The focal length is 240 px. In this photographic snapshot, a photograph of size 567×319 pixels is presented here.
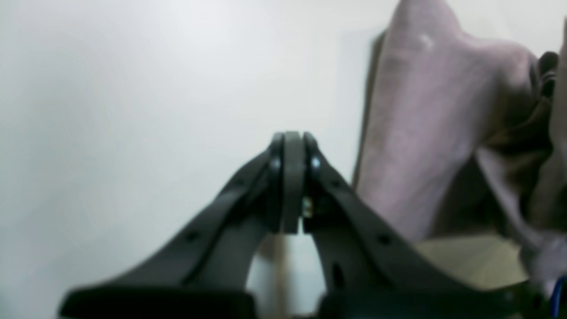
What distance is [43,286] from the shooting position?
0.11m

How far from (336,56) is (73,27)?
0.13 m

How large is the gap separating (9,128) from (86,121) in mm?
29

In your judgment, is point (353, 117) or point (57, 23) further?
point (353, 117)

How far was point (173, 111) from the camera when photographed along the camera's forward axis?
0.386 feet

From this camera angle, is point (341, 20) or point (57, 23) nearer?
point (57, 23)

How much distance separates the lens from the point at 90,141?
10.8 cm

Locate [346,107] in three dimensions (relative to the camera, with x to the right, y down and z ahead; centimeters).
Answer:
(3.6, -3.4, 14.9)

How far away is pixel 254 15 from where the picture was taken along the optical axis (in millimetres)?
129

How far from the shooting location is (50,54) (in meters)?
0.10

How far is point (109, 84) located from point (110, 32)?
0.02 meters

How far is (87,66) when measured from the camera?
105mm

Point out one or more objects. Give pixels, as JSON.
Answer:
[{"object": "t-shirt", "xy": [420, 133]}]

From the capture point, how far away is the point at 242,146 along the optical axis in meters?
0.13

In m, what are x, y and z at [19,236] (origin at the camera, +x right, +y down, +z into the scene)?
(-0.118, 0.033, 0.103)

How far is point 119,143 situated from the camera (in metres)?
0.11

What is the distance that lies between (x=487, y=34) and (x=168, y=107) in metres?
0.23

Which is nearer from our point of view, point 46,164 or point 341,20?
point 46,164
